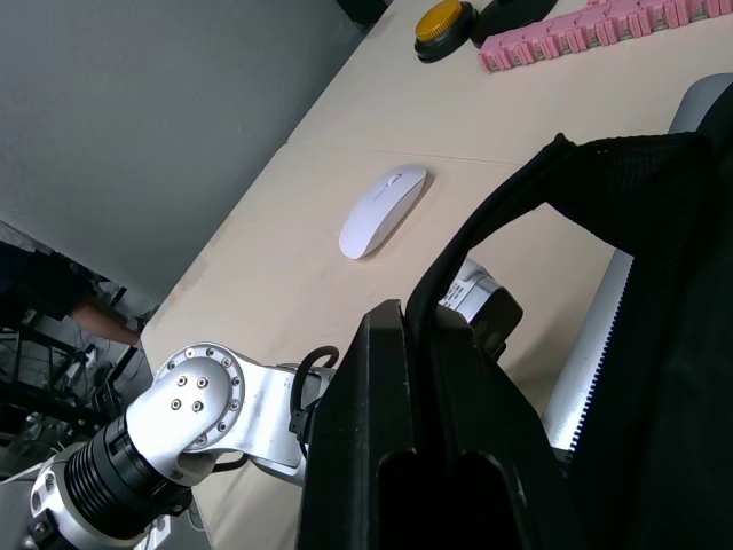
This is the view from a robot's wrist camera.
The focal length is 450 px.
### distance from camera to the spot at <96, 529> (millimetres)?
219 millimetres.

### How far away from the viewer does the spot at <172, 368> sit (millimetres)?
233 millimetres.

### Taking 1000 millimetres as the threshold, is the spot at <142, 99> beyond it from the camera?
No.

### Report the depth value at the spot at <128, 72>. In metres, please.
0.622 metres.

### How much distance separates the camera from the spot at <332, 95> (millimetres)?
704 millimetres.

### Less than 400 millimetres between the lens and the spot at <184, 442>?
Yes.

